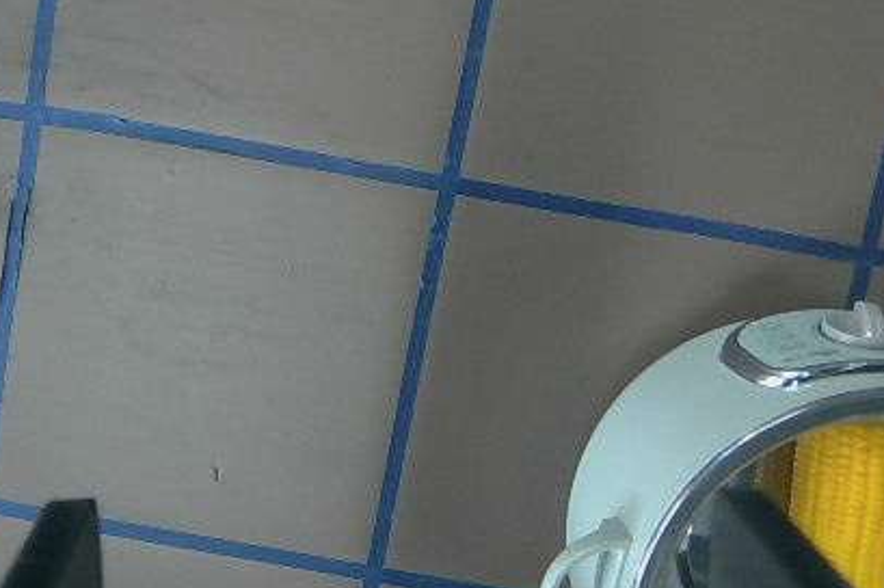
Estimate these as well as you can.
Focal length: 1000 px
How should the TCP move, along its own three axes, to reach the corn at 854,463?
0.248 metres right, 0.125 metres down, 0.313 metres forward
